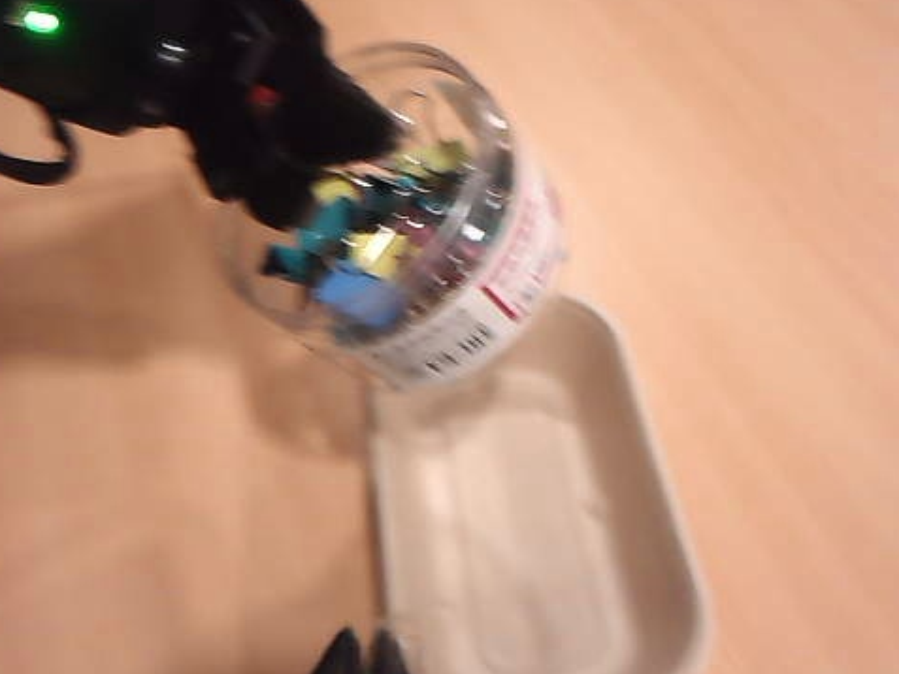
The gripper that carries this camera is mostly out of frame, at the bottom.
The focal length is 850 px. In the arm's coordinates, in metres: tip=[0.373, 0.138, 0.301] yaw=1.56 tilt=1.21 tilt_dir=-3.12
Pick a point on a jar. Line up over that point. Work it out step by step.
Jar: at (415, 253)
Going straight down, the gripper lands: below the picture
Offset right in the picture ≈ -0.008 m
Offset up in the picture ≈ 0.149 m
Picture right, in the arm's axes = (cos(yaw), sin(yaw)) = (cos(1.56), sin(1.56)) = (0.011, 1.000)
Picture up, in the arm's axes = (-sin(yaw), cos(yaw)) = (-1.000, 0.011)
Move = offset right · picture right + offset up · picture up = -0.008 · (0.011, 1.000) + 0.149 · (-1.000, 0.011) = (-0.149, -0.006) m
New position = tip + move = (0.373, 0.138) + (-0.149, -0.006) = (0.224, 0.132) m
Distance to move = √((-0.149)² + (-0.006)²) = 0.149 m
Lined up to begin with (within 0.02 m)? 0.149 ≥ 0.02, so no
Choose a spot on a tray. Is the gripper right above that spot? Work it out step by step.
Tray: at (538, 545)
Going straight down, the gripper lands: below the picture
Offset right in the picture ≈ 0.033 m
Offset up in the picture ≈ 0.121 m
Picture right, in the arm's axes = (cos(yaw), sin(yaw)) = (cos(1.56), sin(1.56)) = (0.011, 1.000)
Picture up, in the arm's axes = (-sin(yaw), cos(yaw)) = (-1.000, 0.011)
Move = offset right · picture right + offset up · picture up = 0.033 · (0.011, 1.000) + 0.121 · (-1.000, 0.011) = (-0.121, 0.034) m
New position = tip + move = (0.373, 0.138) + (-0.121, 0.034) = (0.252, 0.172) m
Distance to move = √((-0.121)² + 0.034²) = 0.126 m
Lined up (within 0.02 m)? 0.126 ≥ 0.02, so no
